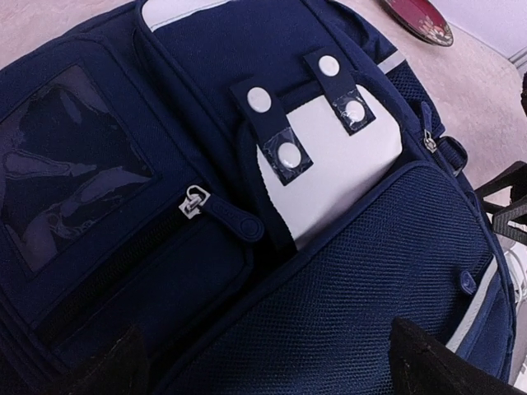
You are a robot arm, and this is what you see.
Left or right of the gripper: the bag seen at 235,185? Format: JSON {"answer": "left"}
